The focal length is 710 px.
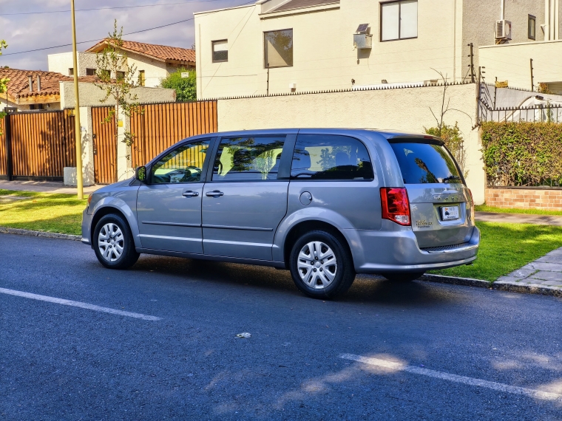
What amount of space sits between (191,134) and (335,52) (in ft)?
29.9

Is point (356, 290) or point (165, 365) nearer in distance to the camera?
point (165, 365)

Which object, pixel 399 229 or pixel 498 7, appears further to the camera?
pixel 498 7

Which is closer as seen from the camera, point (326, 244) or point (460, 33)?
point (326, 244)

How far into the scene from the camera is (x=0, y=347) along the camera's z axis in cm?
550

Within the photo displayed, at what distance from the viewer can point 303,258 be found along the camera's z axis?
7.36 metres

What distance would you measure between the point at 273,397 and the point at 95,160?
772 inches

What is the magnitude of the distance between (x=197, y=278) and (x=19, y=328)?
281cm

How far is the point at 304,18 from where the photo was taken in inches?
1102

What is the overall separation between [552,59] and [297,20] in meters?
9.67

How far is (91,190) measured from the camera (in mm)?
21375

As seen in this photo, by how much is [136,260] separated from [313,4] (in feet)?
70.4

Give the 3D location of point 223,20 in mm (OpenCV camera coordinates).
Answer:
(-2427, -8064, 30250)

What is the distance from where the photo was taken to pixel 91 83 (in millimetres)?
29172

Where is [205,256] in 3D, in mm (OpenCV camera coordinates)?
(-864, 532, 8219)

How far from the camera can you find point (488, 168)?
15.4m

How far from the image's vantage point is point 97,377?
4.80m

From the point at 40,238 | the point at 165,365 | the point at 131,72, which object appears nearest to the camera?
the point at 165,365

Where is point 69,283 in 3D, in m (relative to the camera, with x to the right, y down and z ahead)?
(-2.41, 0.83, 8.14)

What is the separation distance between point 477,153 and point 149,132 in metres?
10.2

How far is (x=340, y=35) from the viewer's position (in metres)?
27.0

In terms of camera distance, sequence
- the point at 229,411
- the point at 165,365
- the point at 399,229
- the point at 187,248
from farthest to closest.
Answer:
the point at 187,248, the point at 399,229, the point at 165,365, the point at 229,411

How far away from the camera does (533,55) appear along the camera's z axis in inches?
997
